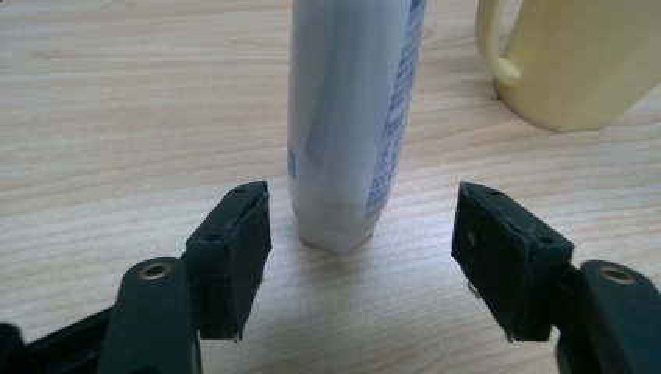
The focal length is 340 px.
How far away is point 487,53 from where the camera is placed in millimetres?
175

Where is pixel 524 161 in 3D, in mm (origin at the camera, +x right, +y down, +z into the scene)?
(103, -14, 178)

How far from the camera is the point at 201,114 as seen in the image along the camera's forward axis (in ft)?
0.60

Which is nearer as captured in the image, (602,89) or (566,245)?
(566,245)

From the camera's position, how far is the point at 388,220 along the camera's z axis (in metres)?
0.15

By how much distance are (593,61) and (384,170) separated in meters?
0.13

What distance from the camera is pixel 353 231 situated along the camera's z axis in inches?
4.75

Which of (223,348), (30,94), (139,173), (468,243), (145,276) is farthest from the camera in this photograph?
(30,94)

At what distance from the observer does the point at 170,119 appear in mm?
179

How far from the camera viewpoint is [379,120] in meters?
0.09

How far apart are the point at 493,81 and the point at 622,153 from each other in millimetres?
81

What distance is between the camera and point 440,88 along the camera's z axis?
0.685ft

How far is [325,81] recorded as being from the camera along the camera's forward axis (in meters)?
0.08

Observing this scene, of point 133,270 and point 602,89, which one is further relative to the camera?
point 602,89

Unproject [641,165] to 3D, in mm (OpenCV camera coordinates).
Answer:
(168, -12, 181)

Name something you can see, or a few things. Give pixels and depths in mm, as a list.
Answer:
- mug [576, 63]: 160 mm
- white tube [354, 117]: 83 mm

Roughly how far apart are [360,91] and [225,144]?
11.1cm
